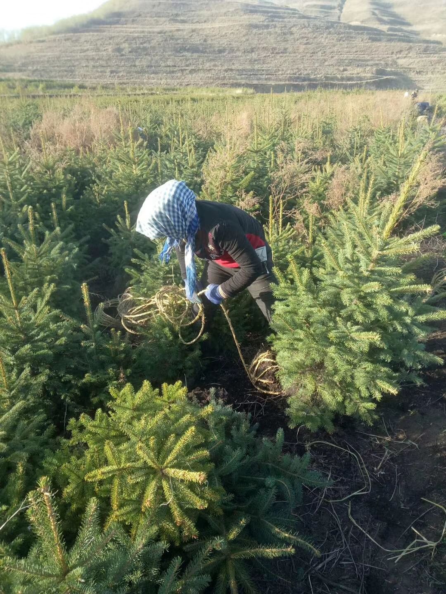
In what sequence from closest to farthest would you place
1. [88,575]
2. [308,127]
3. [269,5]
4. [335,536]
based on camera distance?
[88,575]
[335,536]
[308,127]
[269,5]

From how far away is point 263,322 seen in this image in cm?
396

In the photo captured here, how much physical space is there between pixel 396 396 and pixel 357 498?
3.40 ft

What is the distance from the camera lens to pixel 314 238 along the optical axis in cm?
443

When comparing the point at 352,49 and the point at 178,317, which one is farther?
the point at 352,49

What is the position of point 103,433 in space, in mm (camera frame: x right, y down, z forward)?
(-683, 782, 1991)

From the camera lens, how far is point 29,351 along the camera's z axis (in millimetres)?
2594

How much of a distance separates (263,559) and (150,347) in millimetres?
1921

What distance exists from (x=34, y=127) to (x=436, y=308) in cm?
1271

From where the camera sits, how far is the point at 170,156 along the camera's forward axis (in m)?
7.30

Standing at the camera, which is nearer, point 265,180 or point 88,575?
point 88,575

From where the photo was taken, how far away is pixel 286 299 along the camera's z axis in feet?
10.0

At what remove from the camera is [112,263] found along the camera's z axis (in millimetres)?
5215

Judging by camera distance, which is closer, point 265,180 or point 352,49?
point 265,180

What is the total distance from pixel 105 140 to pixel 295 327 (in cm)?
922

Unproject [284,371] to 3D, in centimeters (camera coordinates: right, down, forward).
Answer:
(52, 63, 292)

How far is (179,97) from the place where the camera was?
21.0 metres

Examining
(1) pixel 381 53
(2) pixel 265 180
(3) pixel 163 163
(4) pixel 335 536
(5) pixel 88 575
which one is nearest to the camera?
(5) pixel 88 575

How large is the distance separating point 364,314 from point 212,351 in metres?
1.90

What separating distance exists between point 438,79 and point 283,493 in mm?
40816

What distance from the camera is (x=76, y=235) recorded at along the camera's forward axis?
581 cm

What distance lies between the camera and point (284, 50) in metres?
44.2

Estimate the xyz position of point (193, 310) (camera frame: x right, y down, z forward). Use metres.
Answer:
(-0.30, 0.14, 3.60)
